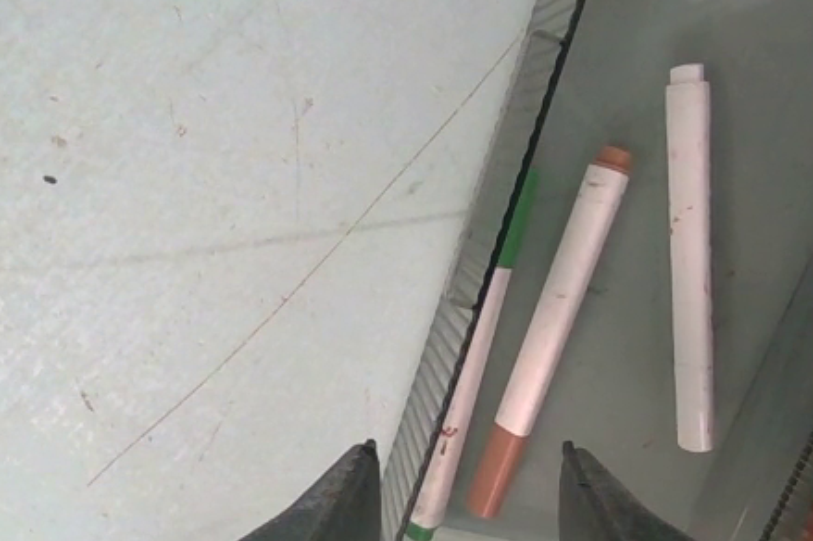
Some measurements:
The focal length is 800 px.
Prompt: Starting at the white marker at (686, 82) and applying the offset to the green-ended marker at (428, 508) twice, on which side of the green-ended marker at (428, 508) do you land, left or right?
Response: left

Prompt: If the camera image is displayed rotated a half-turn, which side, right or left, would the green-ended marker at (428, 508) be on relative to the white marker at (686, 82)?
Response: right

